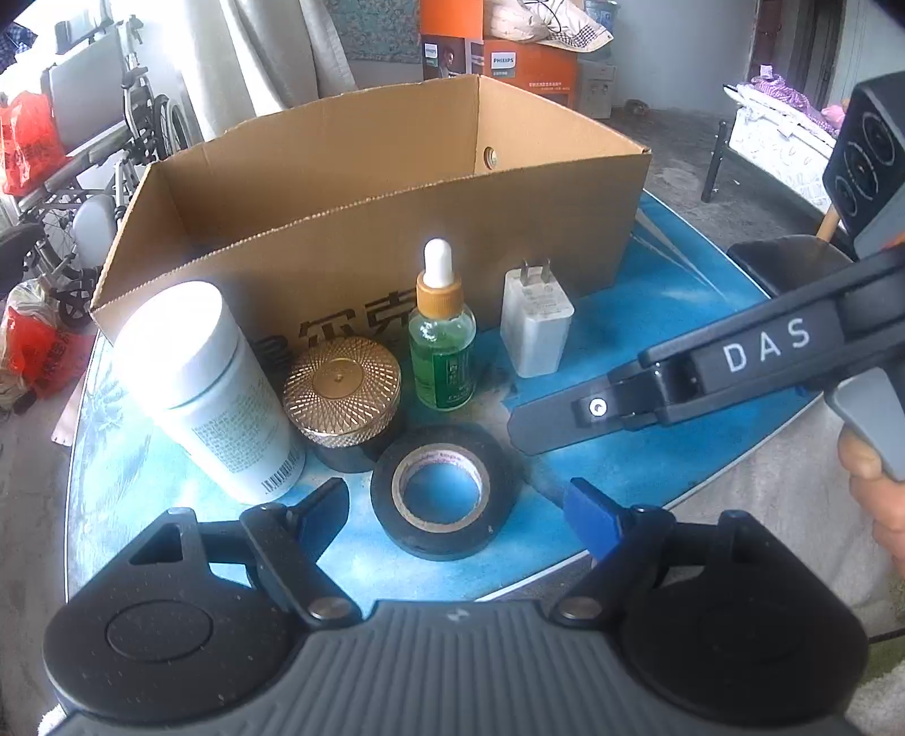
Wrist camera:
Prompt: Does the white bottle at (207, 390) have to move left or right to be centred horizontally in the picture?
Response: right

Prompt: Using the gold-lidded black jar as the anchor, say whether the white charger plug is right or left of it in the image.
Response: right

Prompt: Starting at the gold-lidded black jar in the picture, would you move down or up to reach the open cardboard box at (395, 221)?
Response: up

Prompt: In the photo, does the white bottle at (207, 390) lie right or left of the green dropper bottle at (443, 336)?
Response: left

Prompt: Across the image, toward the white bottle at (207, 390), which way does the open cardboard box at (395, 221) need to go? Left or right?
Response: left

